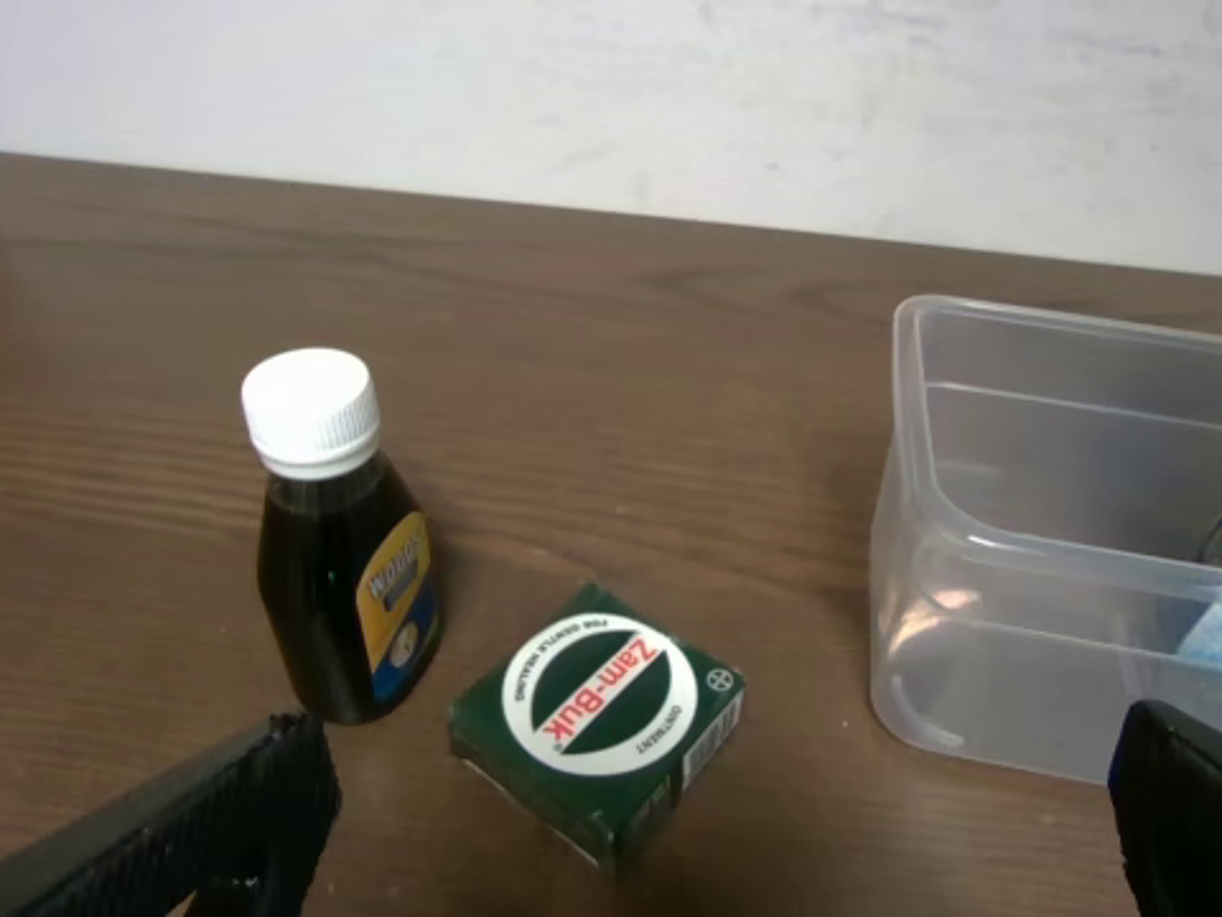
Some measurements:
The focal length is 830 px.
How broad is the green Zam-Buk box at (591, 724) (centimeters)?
Approximately 6.3 cm.
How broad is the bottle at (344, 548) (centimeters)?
Approximately 4.4 cm.
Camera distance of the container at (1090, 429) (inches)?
The depth is 12.1 in.
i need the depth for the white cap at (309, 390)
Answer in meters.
Roughly 0.201 m from the viewpoint.
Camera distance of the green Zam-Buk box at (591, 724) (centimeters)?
Somewhere near 23.1 cm.
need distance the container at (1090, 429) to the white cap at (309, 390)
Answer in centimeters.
Looks like 26.4 cm.
